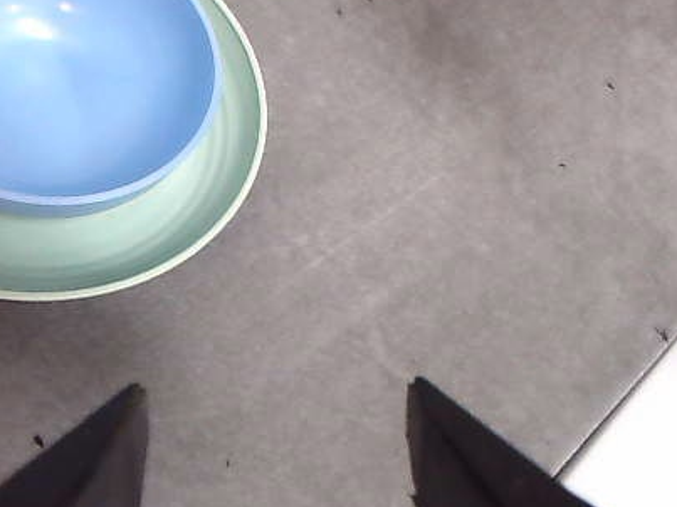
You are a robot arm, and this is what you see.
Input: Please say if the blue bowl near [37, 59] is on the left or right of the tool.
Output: left
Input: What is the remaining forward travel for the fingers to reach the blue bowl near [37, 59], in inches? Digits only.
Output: 9.9
